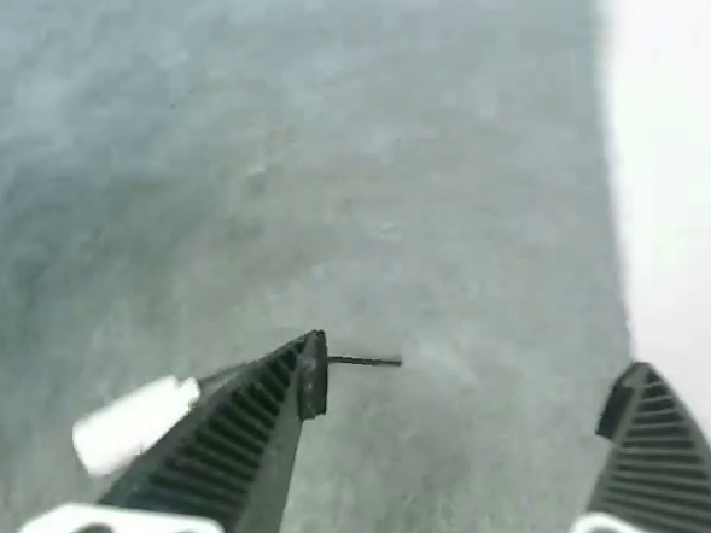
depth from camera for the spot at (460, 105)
13.7 inches

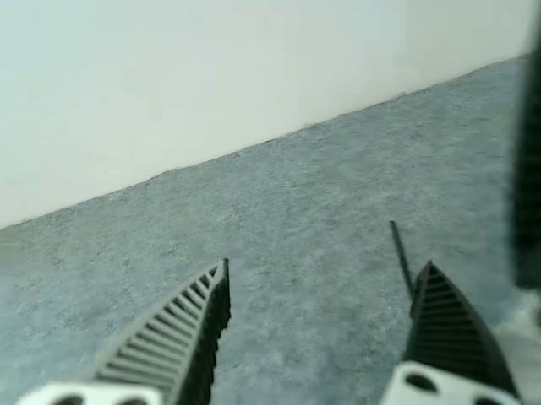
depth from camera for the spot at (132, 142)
17.8 inches

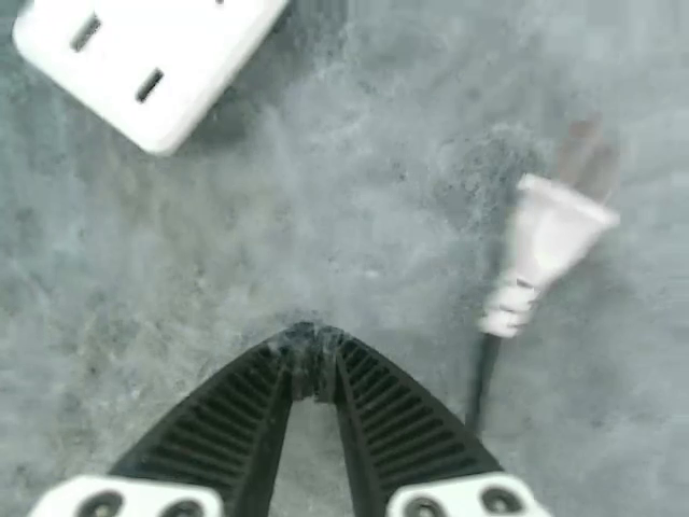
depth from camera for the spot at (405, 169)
4.5 inches

